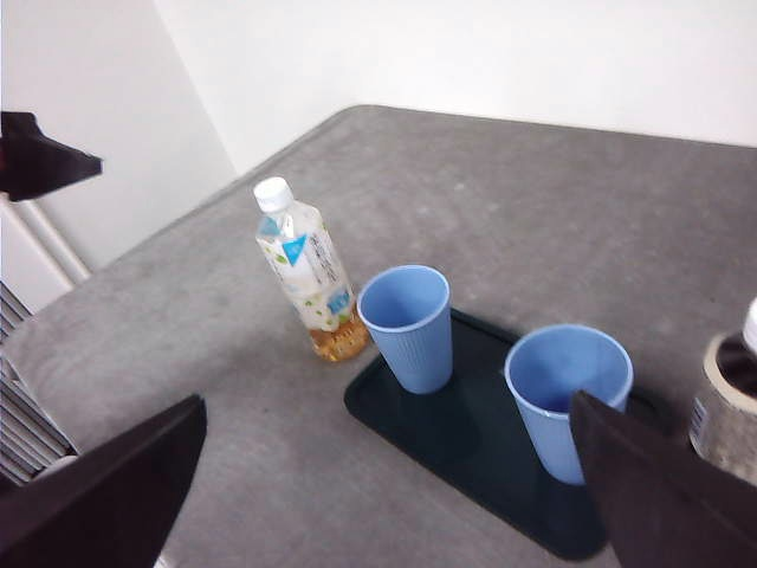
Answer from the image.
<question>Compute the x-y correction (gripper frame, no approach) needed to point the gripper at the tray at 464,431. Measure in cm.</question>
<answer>Shift 6.8cm to the right and 22.5cm down.</answer>
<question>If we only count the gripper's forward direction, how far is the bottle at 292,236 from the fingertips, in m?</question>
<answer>0.361m or so.</answer>
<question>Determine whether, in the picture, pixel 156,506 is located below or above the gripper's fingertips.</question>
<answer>Pixel 156,506 appears below the gripper's fingertips in the picture.</answer>
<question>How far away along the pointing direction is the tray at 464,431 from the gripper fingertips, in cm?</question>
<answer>Something like 29.2cm.</answer>
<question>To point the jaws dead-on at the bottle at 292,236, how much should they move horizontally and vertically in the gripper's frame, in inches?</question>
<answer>Move 3.4in to the left and 2.5in down.</answer>
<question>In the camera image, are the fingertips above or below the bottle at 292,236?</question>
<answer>The fingertips appear below the bottle at 292,236 in the camera image.</answer>
